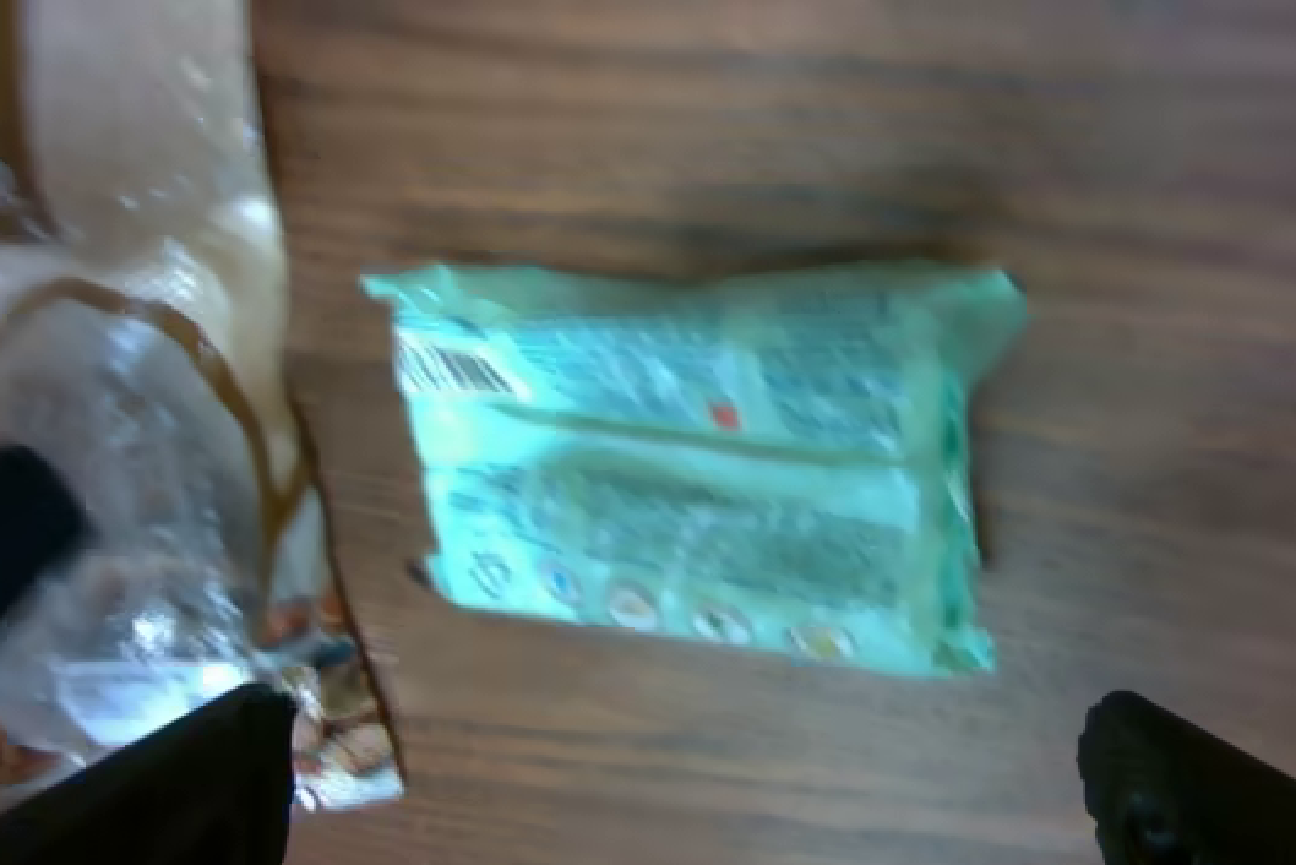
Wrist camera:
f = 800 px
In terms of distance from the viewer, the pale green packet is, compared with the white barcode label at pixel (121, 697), closer.
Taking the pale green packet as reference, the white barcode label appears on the left side in the photo.
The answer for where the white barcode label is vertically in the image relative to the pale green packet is down.
